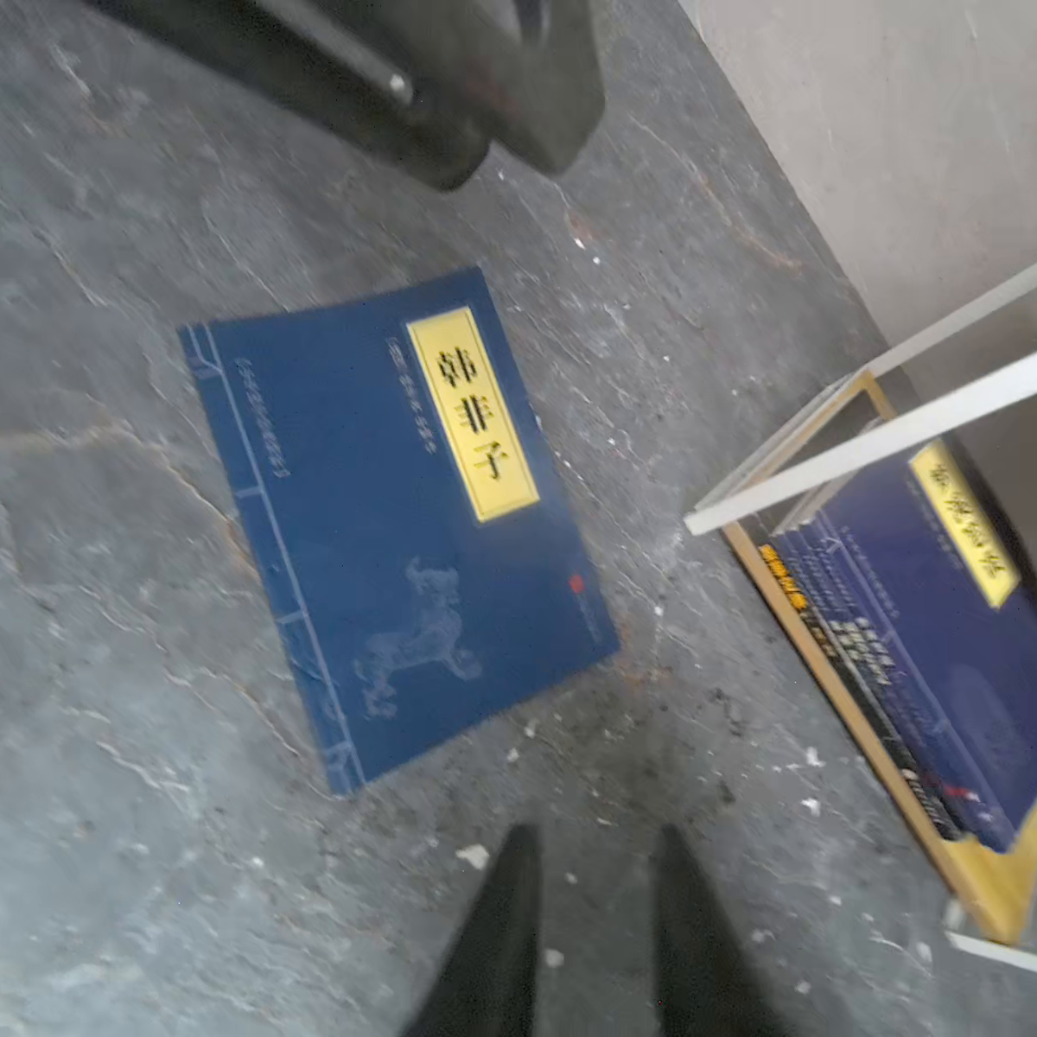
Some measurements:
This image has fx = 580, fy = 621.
1. Disregarding distance from the camera, which is smaller: the navy book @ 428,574 or the yellow label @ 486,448?
yellow label
2. Hey, the place where the navy book @ 428,574 is: how would the yellow label @ 486,448 have to move to get there, in the camera's left/right, up/down and forward/back? (in m) Positive means right and down and forward.
[-0.021, 0.053, -0.022]
